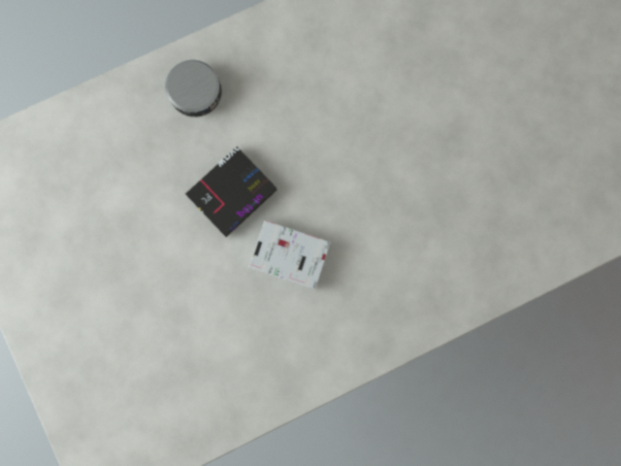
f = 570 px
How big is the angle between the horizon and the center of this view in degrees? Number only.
84
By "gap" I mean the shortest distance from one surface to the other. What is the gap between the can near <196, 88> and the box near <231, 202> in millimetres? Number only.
74
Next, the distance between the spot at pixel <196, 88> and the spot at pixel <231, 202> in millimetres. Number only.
186
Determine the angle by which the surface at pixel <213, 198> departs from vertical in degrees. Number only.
90
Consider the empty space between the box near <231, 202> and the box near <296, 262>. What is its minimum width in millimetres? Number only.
24
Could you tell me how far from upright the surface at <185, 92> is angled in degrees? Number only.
90
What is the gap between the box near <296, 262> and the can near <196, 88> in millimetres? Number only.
198
